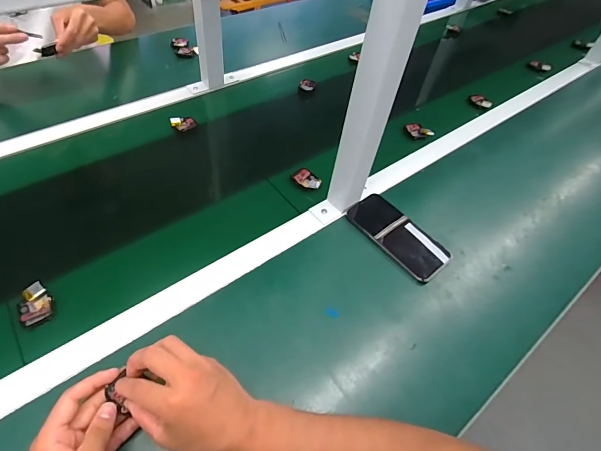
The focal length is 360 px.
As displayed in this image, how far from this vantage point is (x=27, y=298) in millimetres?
440

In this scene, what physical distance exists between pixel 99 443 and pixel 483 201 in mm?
627

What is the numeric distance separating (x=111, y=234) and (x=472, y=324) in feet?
3.63

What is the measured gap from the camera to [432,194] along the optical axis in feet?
2.15

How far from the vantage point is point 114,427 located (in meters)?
0.36

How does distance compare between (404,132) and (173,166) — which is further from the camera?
(173,166)

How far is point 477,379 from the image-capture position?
18.41 inches

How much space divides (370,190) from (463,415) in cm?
33.6

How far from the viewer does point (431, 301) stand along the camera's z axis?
1.688 ft

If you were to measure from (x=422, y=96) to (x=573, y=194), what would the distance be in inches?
33.09

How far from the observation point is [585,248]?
22.29 inches

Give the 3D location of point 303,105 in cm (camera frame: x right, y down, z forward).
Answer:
(0.6, -27.7, 80.4)

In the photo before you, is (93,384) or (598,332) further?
(598,332)

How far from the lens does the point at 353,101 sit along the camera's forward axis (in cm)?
45.2

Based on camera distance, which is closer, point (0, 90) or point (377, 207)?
point (377, 207)

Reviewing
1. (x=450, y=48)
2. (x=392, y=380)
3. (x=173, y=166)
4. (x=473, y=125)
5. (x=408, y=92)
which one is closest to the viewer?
(x=392, y=380)

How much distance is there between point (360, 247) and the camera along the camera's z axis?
550 millimetres

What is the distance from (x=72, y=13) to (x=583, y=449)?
6.959ft

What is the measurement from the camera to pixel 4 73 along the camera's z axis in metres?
0.78

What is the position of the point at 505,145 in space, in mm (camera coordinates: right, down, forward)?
(405, -162, 732)

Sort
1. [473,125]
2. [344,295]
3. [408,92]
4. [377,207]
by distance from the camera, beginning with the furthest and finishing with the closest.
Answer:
[408,92] > [473,125] > [377,207] > [344,295]

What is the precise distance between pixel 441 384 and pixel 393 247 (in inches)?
7.36

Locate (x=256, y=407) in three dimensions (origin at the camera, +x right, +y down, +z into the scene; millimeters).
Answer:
(-43, 171, 355)
